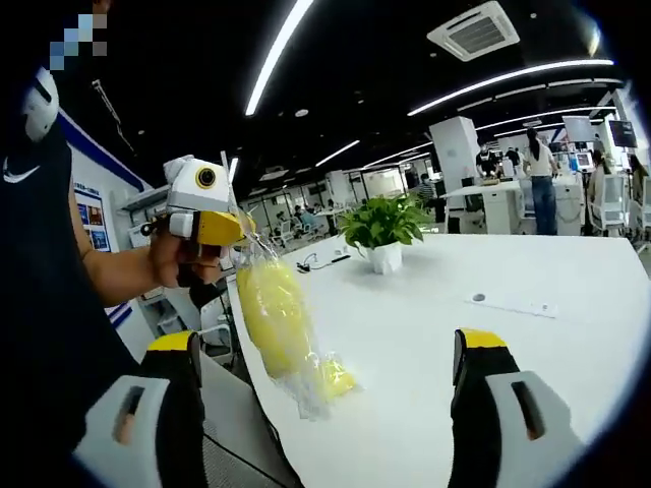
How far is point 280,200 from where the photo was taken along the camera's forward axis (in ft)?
19.346

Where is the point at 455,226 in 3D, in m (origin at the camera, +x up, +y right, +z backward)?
(0.250, 2.299, -3.350)

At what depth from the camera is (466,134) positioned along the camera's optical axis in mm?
4111

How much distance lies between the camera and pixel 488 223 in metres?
2.490

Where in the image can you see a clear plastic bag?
(281, 331)

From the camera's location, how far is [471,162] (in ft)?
13.844

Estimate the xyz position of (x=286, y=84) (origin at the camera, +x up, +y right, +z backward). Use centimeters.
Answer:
(214.0, -55.9, -234.6)

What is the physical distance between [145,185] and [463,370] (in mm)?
4337

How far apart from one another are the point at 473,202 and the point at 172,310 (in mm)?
5403

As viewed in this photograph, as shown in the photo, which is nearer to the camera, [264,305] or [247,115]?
[264,305]

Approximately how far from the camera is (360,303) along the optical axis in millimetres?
703

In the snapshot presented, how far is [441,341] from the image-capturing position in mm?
400

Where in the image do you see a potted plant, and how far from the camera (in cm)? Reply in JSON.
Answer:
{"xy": [381, 229], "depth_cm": 78.4}

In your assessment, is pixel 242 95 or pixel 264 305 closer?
pixel 264 305

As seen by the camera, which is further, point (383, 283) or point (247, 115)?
point (247, 115)

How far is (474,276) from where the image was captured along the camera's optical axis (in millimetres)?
599

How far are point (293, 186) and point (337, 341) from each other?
5.740 meters

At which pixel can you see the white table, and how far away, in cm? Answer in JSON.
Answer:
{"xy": [417, 305], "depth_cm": 57.8}

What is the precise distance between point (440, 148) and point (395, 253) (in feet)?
17.959

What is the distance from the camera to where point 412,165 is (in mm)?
5523
